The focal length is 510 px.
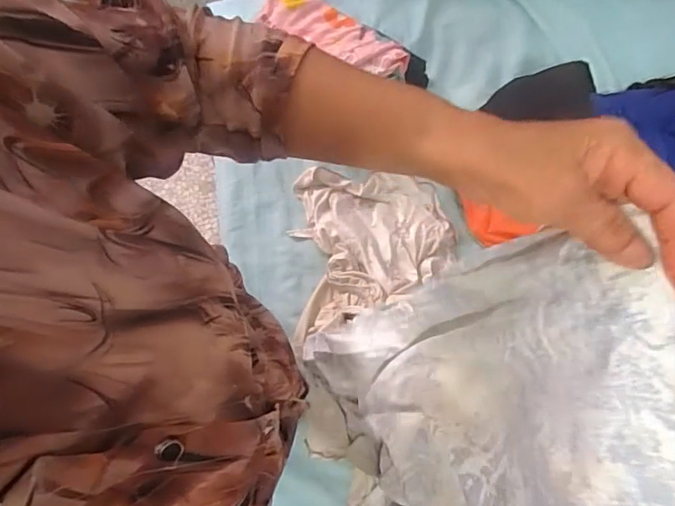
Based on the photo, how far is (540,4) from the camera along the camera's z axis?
40.28 inches

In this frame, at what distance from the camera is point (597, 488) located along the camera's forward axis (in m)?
0.284

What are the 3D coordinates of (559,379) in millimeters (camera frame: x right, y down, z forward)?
(141, 81, 331)

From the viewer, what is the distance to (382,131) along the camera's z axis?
301mm

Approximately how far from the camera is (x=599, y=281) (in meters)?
0.284

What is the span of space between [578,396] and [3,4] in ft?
1.175

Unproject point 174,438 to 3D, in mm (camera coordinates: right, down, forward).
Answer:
(-82, 93, 250)

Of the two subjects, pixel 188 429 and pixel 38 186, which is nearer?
pixel 38 186

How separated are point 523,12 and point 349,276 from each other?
64.3 cm

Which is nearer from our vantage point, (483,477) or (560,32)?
(483,477)

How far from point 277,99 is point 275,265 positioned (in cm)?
59.3

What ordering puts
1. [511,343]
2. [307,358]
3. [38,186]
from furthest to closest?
1. [307,358]
2. [511,343]
3. [38,186]

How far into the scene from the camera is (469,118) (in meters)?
0.280

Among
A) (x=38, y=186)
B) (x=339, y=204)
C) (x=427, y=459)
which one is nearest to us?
(x=38, y=186)

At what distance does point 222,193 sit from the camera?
0.920 meters

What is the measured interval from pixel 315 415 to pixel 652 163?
2.068 feet

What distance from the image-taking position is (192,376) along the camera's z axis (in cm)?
27.2

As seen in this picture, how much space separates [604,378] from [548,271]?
0.067m

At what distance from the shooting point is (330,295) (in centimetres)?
87.1

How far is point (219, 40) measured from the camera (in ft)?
1.069

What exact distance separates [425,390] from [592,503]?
0.239 m

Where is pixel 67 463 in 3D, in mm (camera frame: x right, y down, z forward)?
(-107, 83, 194)

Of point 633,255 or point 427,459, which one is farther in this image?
point 427,459
